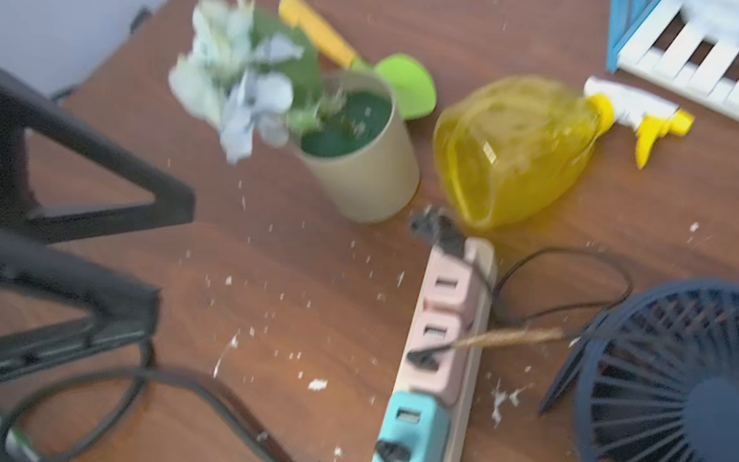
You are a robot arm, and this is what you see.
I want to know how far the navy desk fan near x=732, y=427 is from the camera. About 5.6 inches.
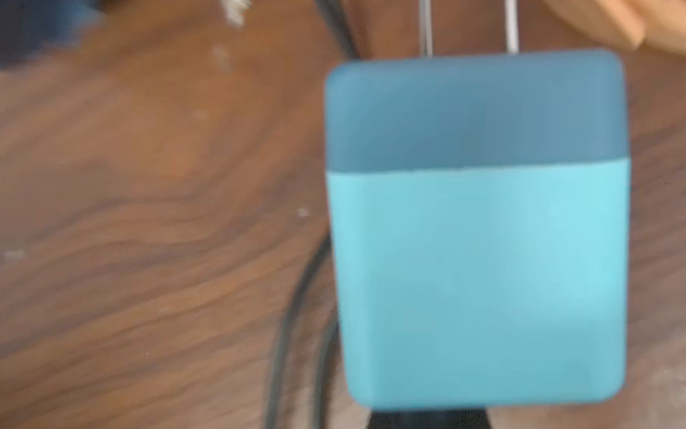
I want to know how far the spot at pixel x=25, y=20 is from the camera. About 4.6 inches.
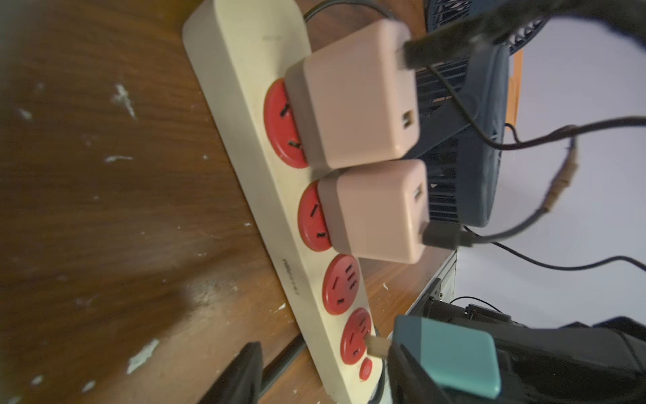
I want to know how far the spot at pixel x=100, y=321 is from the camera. About 3.4 inches.
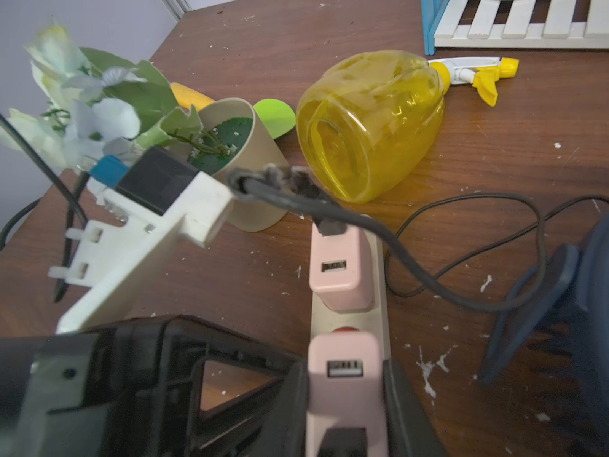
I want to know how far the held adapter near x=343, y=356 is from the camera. About 2.9 inches.
